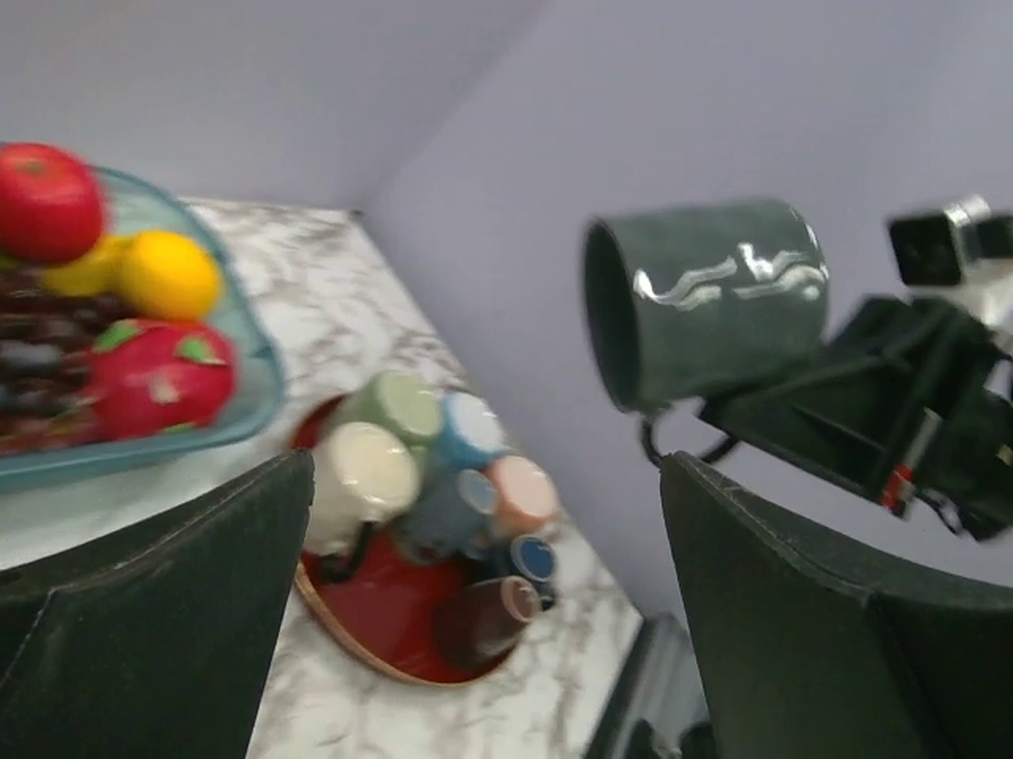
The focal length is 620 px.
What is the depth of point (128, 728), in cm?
7.9
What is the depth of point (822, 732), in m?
0.07
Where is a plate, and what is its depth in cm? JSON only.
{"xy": [377, 612], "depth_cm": 52.5}
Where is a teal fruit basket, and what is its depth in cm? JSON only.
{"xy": [138, 206], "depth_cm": 49.1}
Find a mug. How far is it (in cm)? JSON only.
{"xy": [705, 296], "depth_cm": 24.6}
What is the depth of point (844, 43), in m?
0.65
